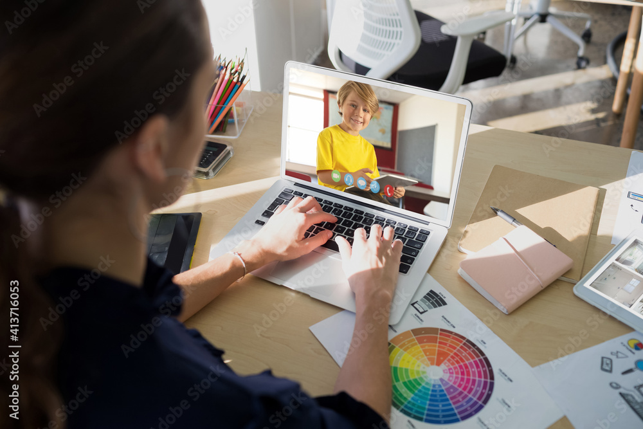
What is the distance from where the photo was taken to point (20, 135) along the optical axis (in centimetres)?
44

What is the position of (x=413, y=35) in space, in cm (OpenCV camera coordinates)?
(32, -62, 167)

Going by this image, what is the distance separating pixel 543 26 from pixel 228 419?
12.3ft

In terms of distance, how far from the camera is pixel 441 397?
2.36ft

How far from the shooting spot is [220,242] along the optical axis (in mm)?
1015

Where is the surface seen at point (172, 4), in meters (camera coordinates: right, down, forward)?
(-0.15, -0.21, 0.48)

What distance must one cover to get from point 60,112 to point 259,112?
3.35 ft

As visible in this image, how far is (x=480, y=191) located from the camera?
111 cm

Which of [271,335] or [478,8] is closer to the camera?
[271,335]

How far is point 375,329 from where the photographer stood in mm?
788

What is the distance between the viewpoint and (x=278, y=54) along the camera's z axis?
2568 mm

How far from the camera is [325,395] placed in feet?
2.38

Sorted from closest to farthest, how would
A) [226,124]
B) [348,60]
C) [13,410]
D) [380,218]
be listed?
[13,410] < [380,218] < [226,124] < [348,60]

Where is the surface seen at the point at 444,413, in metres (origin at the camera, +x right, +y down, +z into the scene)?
(0.18, 0.29, 0.70)

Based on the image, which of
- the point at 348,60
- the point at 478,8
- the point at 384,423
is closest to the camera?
the point at 384,423

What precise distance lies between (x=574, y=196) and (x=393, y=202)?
0.41 m

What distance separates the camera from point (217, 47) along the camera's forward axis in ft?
6.63

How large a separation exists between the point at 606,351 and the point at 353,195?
21.4 inches

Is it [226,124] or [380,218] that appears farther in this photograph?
[226,124]

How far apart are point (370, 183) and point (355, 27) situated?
103 centimetres

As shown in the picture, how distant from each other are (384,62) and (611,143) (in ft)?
4.74

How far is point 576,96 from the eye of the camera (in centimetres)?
282

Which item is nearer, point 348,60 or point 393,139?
point 393,139
